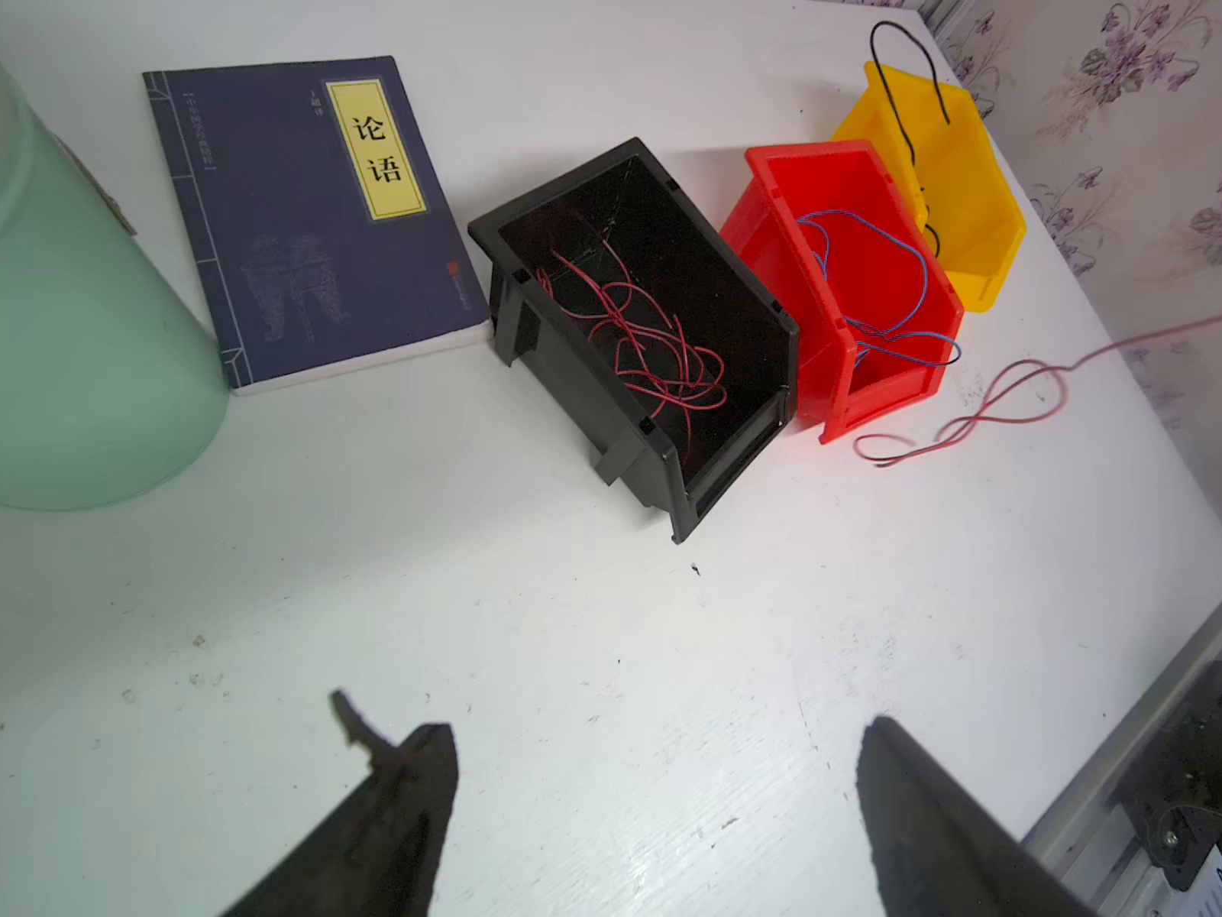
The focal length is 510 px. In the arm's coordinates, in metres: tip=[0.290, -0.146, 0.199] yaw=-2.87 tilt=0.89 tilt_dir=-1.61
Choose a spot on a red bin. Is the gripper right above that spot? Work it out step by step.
Red bin: at (809, 176)
Where the gripper would land: (529, 693)
Error right in the picture ~ 0.163 m
Error up in the picture ~ 0.317 m
Picture right, in the arm's axes = (cos(yaw), sin(yaw)) = (cos(-2.87), sin(-2.87)) = (-0.963, -0.268)
Picture up, in the arm's axes = (-sin(yaw), cos(yaw)) = (0.268, -0.963)
Move = error right * picture right + error up * picture up = 0.163 * (-0.963, -0.268) + 0.317 * (0.268, -0.963) = (-0.072, -0.349) m
Goal = tip + move = (0.290, -0.146) + (-0.072, -0.349) = (0.218, -0.495) m
Distance to move = sqrt((-0.072)**2 + (-0.349)**2) = 0.356 m
Lined up (within 0.02 m)? 0.356 >= 0.02, so no
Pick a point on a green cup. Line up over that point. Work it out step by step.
Green cup: at (81, 387)
Where the gripper would land: (529, 693)
Error right in the picture ~ -0.166 m
Error up in the picture ~ 0.095 m
Picture right, in the arm's axes = (cos(yaw), sin(yaw)) = (cos(-2.87), sin(-2.87)) = (-0.963, -0.268)
Picture up, in the arm's axes = (-sin(yaw), cos(yaw)) = (0.268, -0.963)
Move = error right * picture right + error up * picture up = -0.166 * (-0.963, -0.268) + 0.095 * (0.268, -0.963) = (0.185, -0.047) m
Goal = tip + move = (0.290, -0.146) + (0.185, -0.047) = (0.475, -0.193) m
Distance to move = sqrt(0.185**2 + (-0.047)**2) = 0.191 m
Already lined up (within 0.02 m)? 0.191 >= 0.02, so no
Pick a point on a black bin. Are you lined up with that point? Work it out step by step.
Black bin: at (615, 202)
Where the gripper would land: (529, 693)
Error right in the picture ~ 0.025 m
Error up in the picture ~ 0.263 m
Picture right, in the arm's axes = (cos(yaw), sin(yaw)) = (cos(-2.87), sin(-2.87)) = (-0.963, -0.268)
Picture up, in the arm's axes = (-sin(yaw), cos(yaw)) = (0.268, -0.963)
Move = error right * picture right + error up * picture up = 0.025 * (-0.963, -0.268) + 0.263 * (0.268, -0.963) = (0.046, -0.260) m
Goal = tip + move = (0.290, -0.146) + (0.046, -0.260) = (0.336, -0.406) m
Distance to move = sqrt(0.046**2 + (-0.260)**2) = 0.264 m
Lined up (within 0.02 m)? 0.264 >= 0.02, so no
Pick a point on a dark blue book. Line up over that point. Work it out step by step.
Dark blue book: at (341, 284)
Where the gripper would land: (529, 693)
Error right in the picture ~ -0.118 m
Error up in the picture ~ 0.194 m
Picture right, in the arm's axes = (cos(yaw), sin(yaw)) = (cos(-2.87), sin(-2.87)) = (-0.963, -0.268)
Picture up, in the arm's axes = (-sin(yaw), cos(yaw)) = (0.268, -0.963)
Move = error right * picture right + error up * picture up = -0.118 * (-0.963, -0.268) + 0.194 * (0.268, -0.963) = (0.166, -0.155) m
Goal = tip + move = (0.290, -0.146) + (0.166, -0.155) = (0.456, -0.301) m
Distance to move = sqrt(0.166**2 + (-0.155)**2) = 0.227 m
Already lined up (within 0.02 m)? 0.227 >= 0.02, so no
